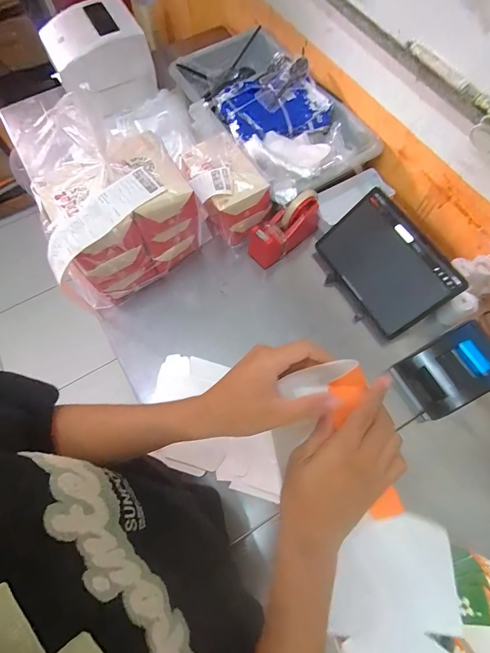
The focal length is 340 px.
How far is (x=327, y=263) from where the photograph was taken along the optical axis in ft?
2.313

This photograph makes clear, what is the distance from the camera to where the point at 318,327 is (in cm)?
71.4

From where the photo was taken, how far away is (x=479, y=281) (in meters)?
0.591

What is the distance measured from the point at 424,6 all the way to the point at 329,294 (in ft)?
1.649

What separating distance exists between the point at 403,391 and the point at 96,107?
97.3 centimetres

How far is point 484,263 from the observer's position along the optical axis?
1.915ft

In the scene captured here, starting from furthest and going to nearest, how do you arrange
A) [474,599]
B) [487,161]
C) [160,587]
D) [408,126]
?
[408,126]
[487,161]
[474,599]
[160,587]

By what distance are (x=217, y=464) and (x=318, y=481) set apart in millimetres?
290

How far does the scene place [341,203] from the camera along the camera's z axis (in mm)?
748

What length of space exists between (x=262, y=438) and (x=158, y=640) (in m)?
0.339

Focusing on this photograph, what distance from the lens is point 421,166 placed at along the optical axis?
2.192 feet

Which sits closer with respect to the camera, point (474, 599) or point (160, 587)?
point (160, 587)

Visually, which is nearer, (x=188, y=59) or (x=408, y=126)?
(x=408, y=126)

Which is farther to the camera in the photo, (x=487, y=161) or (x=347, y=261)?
(x=347, y=261)

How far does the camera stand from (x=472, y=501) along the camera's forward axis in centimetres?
62.1

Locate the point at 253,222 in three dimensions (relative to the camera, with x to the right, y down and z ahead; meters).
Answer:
(0.018, -0.217, 0.704)

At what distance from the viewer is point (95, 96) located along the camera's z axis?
0.822m

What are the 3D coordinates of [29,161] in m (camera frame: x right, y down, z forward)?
(-0.499, -0.382, 0.782)

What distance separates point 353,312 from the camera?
2.245 ft

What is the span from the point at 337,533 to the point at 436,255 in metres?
0.483

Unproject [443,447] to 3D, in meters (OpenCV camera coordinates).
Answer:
(0.403, 0.245, 0.685)

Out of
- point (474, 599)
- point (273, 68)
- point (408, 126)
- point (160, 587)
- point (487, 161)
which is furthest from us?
point (273, 68)

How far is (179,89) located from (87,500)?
93.2 centimetres
